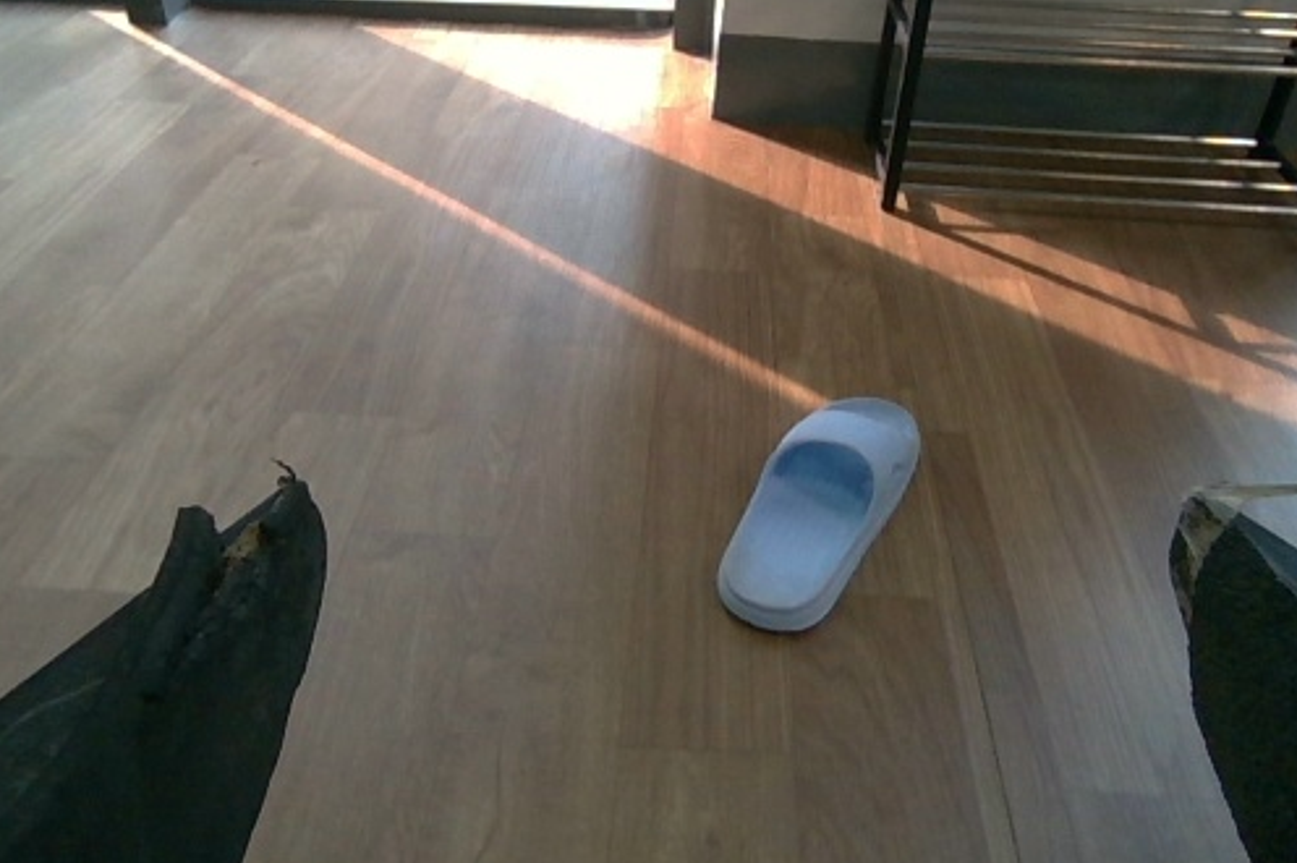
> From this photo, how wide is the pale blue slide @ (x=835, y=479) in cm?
8.9 cm
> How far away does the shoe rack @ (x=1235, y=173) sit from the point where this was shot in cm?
124.9 cm
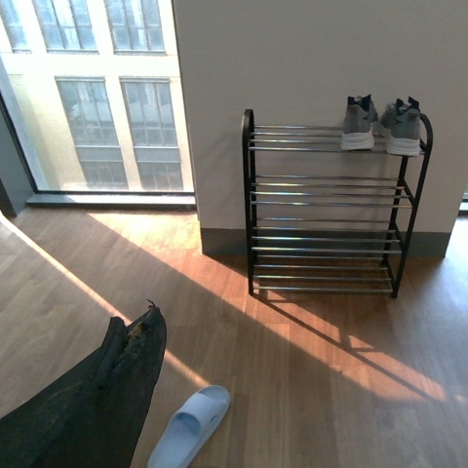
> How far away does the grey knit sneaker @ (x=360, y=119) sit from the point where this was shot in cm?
95.6 cm
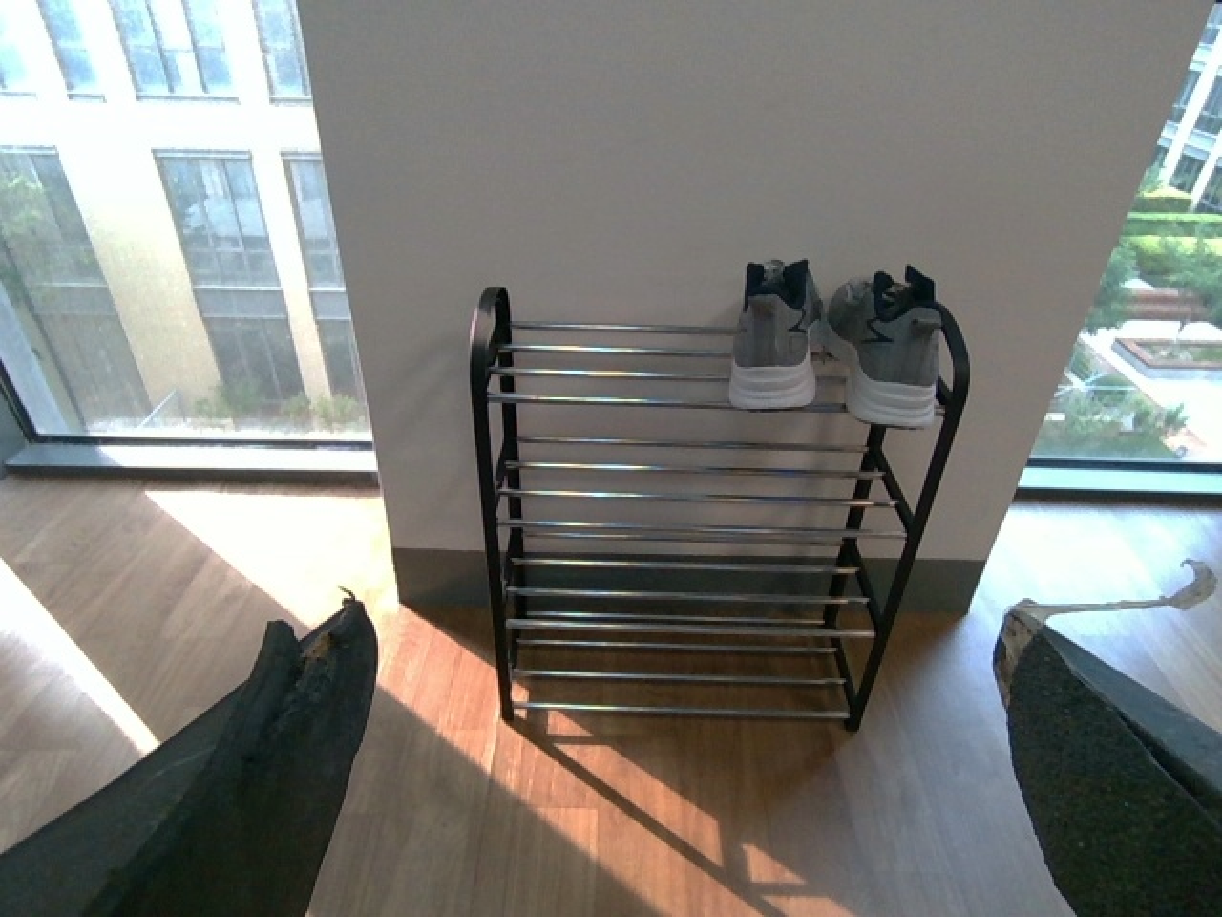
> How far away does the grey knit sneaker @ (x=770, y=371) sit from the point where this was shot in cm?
73.6 cm
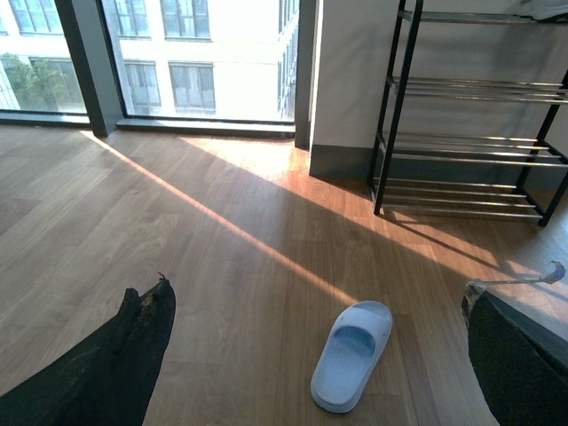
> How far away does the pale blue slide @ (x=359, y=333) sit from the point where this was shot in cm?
65.0 cm
